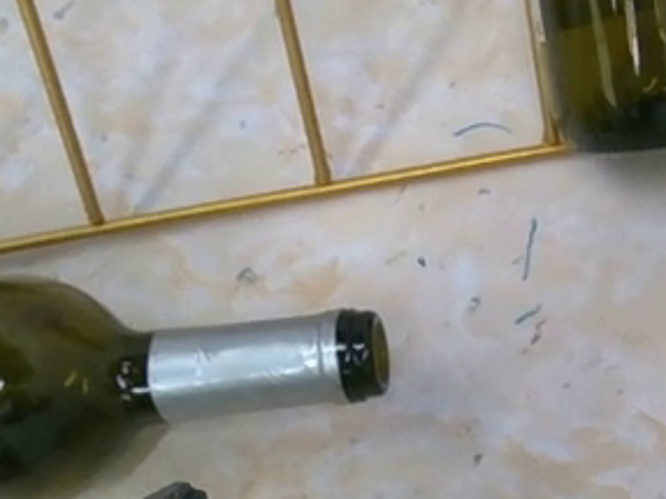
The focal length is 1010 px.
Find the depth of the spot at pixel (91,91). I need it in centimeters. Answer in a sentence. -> It's 43.7 centimeters away.
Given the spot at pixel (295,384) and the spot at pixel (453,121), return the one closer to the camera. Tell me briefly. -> the spot at pixel (295,384)
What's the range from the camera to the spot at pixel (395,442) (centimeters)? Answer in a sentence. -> I'd say 33.7 centimeters.
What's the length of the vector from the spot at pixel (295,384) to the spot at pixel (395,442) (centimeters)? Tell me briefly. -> Somewhere around 5.2 centimeters.
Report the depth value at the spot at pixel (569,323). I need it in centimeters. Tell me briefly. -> Around 34.0 centimeters.
